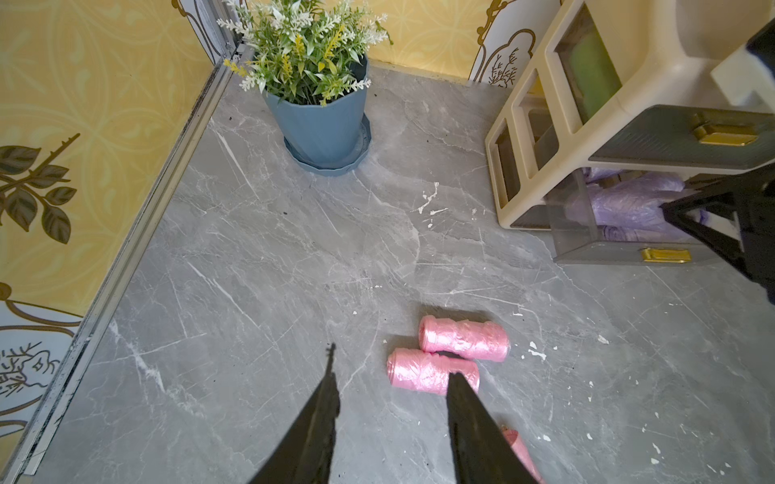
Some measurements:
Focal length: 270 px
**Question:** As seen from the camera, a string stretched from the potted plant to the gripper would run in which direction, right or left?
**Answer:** Right.

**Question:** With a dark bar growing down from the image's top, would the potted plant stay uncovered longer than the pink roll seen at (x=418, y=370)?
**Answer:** No.

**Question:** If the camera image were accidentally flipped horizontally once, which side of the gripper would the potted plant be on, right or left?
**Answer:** Right.

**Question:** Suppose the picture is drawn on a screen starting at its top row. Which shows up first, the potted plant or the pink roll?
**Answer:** The potted plant.

